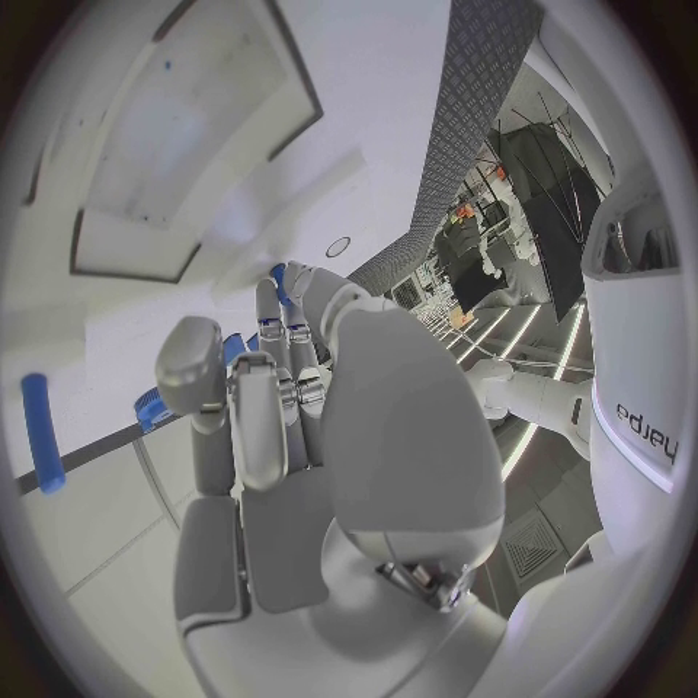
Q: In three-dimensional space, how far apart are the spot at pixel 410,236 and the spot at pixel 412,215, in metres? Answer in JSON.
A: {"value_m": 0.069}
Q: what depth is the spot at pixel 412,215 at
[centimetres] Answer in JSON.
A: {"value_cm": 19.3}
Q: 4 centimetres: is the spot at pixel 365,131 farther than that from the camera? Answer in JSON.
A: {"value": true}
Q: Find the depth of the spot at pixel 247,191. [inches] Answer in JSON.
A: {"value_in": 2.4}
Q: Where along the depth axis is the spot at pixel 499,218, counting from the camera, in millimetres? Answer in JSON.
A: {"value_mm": 1397}
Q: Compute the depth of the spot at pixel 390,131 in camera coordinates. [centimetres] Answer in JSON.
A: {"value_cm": 7.4}
